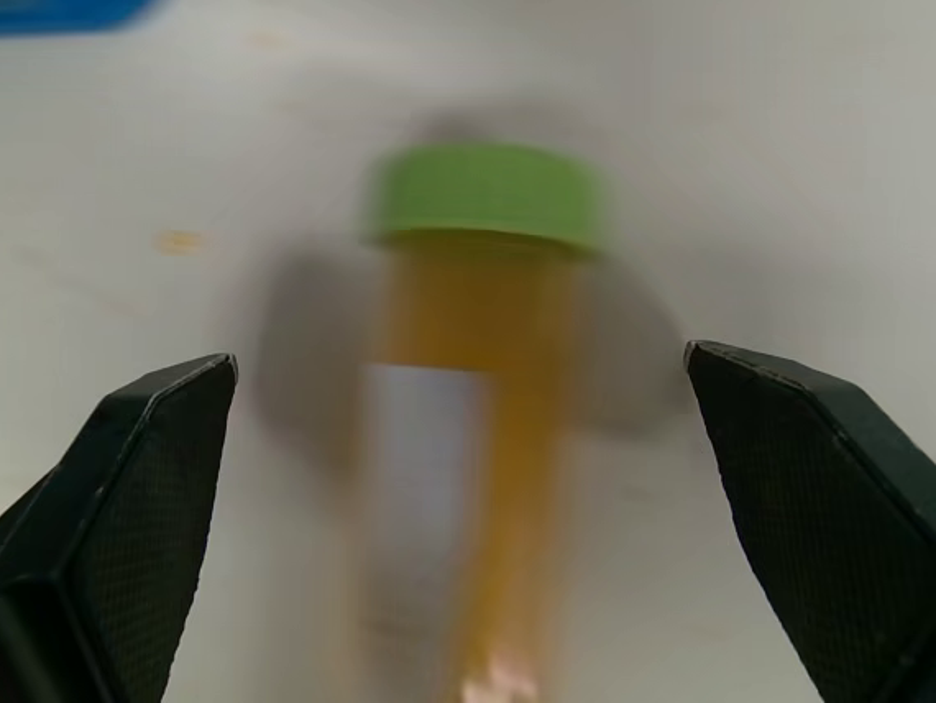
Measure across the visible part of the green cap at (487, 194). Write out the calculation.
Physical span ≈ 1.2 cm
Edges: (485, 230), (490, 144)
Span in the image = √((490 - 485)² + (230 - 144)²) = 86 px
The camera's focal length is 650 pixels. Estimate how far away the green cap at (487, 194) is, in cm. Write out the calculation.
Depth = focal length × physical span / span in the image = 650 × 1.2 / 86 = 9.1 cm
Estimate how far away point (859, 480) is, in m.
0.063
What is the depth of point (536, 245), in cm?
9.5
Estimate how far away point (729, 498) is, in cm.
8.8
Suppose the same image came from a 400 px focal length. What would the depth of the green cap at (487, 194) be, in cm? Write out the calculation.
Depth = focal length × physical span / span in the image = 400 × 1.2 / 86 = 5.6 cm
